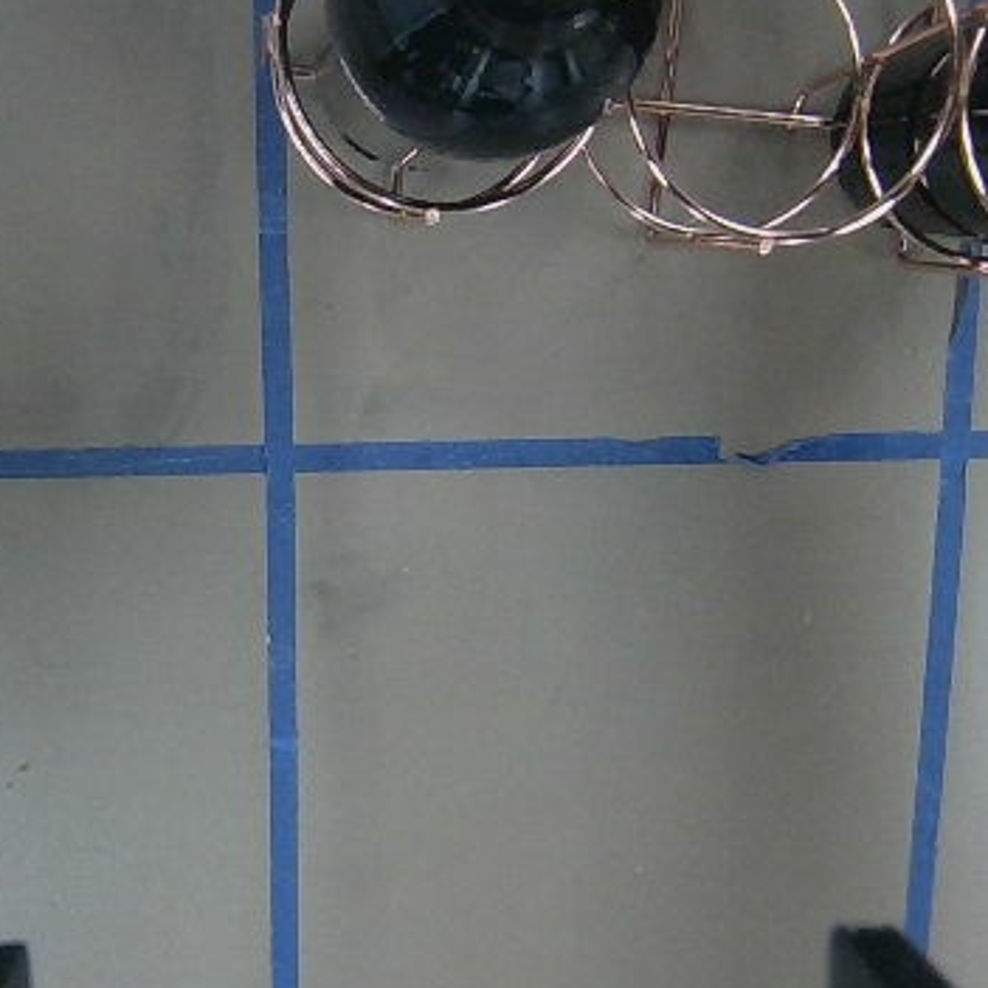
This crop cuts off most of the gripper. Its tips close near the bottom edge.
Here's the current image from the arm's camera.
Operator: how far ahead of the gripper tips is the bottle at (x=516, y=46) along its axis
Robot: About 10.6 cm
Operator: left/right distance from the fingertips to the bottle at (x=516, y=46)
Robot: Right by 2.5 cm
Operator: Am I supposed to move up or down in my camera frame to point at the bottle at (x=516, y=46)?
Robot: Up
